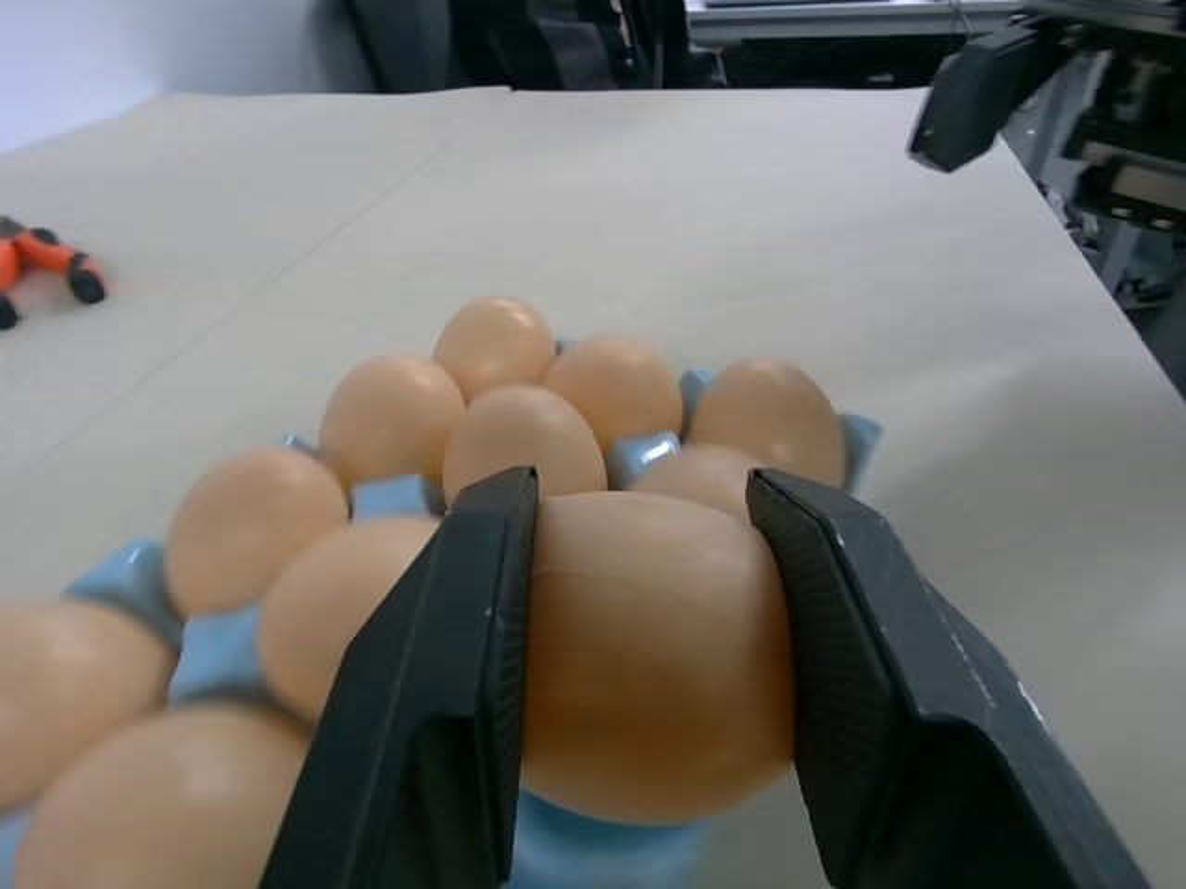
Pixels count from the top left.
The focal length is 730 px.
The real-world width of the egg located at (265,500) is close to 4.3 cm.
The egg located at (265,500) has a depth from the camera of 16.2 cm.
